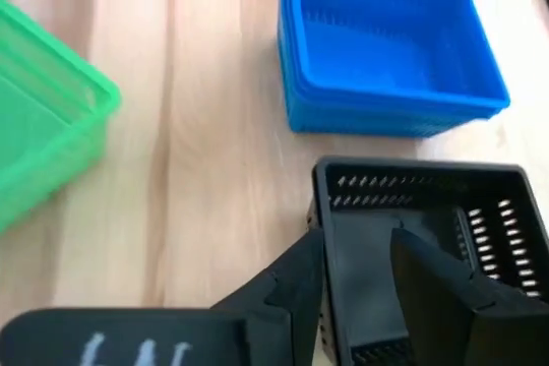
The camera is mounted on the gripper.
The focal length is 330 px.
1. To find the green basket seen at (57,97) in a copy of this photo flipped top-to-bottom, should you look on the left or right?
left
2. Suppose the black basket seen at (462,203) gets flicked horizontally so it leaves the picture as soon as possible. Does it go right or left?
right
3. To move the green basket seen at (57,97) toward the frame edge it is already nearest, should the wrist yaw right or left?
right
